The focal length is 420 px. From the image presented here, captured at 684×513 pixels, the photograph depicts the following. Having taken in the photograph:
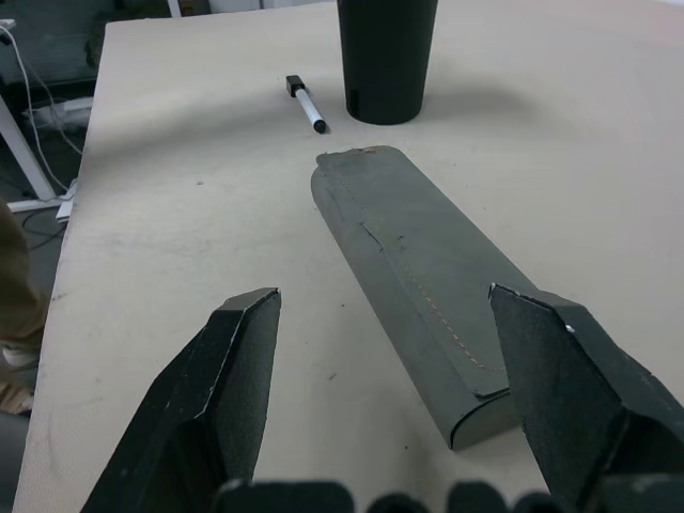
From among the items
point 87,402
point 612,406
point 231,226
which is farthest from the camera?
point 231,226

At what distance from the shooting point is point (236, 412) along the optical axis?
67 mm

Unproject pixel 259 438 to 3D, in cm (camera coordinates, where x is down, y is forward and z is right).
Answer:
(3.8, 8.8, -1.6)

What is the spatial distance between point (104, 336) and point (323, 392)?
0.08m

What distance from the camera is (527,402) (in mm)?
84

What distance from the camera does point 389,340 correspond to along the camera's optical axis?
0.14 meters

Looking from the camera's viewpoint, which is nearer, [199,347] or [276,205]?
[199,347]

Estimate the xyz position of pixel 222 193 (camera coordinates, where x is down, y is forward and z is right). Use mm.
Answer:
(-32, 215, -58)

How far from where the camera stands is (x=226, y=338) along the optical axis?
0.227 ft

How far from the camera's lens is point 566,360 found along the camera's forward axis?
0.224 ft

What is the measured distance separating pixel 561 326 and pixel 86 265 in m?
0.18

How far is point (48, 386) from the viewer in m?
0.13

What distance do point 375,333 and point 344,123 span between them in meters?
0.17

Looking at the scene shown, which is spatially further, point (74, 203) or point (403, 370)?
point (74, 203)

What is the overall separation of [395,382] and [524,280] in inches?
1.94

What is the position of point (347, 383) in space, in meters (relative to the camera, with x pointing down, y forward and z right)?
(0.039, 0.131, 0.003)

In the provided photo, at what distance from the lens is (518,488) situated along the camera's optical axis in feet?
0.29

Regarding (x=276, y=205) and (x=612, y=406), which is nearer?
(x=612, y=406)

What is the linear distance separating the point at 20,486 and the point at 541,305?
132mm

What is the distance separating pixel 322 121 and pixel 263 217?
3.56 inches

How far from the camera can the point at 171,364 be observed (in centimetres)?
6.6

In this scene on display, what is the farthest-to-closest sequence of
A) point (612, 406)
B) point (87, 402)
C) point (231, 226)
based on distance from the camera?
point (231, 226)
point (87, 402)
point (612, 406)

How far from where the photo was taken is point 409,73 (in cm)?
25.1
